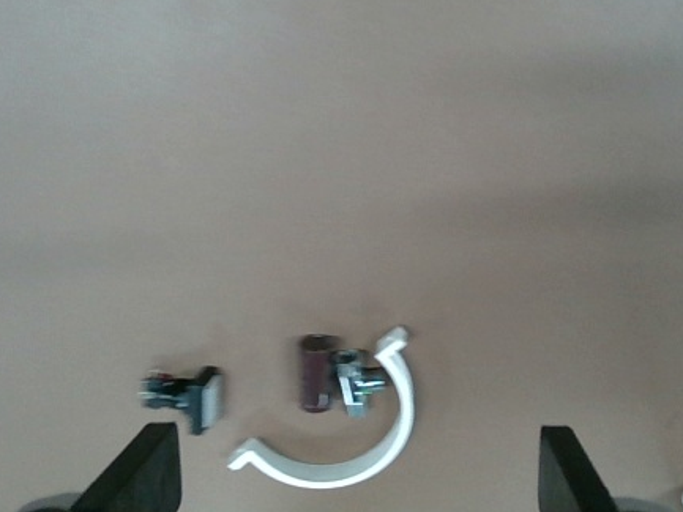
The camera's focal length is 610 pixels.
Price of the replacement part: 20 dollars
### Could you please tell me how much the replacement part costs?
20 dollars

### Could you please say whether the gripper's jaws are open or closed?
Open

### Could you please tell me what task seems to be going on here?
Picking up small parts

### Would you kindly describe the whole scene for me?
A few small items sit on a plain beige-brown surface: a white curved piece, a dark reddish-brown cylinder, a shiny metallic part beside it, and a separate dark part with a pale grey face to the left. Two dark gripper fingers reach in from the bottom of the view. The image is slightly blurry.

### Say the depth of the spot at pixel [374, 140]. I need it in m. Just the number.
0.477

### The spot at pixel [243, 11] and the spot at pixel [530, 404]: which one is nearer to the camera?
spot at pixel [243, 11]

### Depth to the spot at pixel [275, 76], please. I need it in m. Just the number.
0.465

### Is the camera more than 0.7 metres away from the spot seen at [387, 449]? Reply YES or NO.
NO

